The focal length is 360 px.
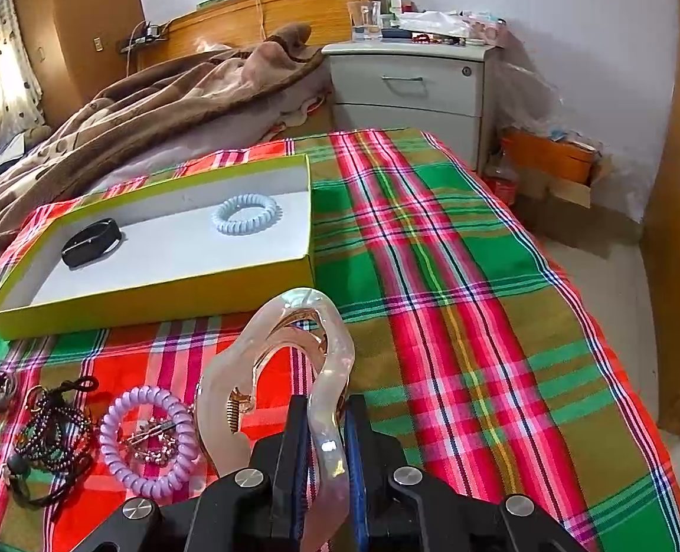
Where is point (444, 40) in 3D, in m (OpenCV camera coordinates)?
(0.268, -0.608, 0.759)

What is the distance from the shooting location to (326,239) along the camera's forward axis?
257 mm

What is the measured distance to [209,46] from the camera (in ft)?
4.590

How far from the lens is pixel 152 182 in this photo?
384 mm

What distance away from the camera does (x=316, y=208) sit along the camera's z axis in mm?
295

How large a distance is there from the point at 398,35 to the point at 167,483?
3.512 feet

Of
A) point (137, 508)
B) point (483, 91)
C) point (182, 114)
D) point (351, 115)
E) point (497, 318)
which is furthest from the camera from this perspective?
point (351, 115)

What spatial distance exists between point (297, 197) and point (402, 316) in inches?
6.33

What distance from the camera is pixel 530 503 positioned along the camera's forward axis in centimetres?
6.1

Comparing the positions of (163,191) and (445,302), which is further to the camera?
(163,191)

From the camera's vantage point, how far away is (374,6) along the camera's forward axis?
2.452 feet

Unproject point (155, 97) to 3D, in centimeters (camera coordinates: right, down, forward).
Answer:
(-57.8, -59.6, 96.1)

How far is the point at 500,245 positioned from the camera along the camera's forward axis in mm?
235

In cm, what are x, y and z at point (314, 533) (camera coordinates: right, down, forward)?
(-0.7, 7.5, 8.7)

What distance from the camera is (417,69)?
2.446 ft

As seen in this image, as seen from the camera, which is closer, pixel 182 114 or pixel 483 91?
pixel 182 114

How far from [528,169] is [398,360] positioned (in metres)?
1.009

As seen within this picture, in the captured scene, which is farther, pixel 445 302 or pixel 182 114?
pixel 182 114

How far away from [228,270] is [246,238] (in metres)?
0.081

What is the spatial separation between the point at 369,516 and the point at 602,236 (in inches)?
54.69

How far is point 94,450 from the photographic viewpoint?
0.141 meters

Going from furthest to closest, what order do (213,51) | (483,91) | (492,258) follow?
(213,51), (483,91), (492,258)

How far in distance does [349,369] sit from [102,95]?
1.593 metres
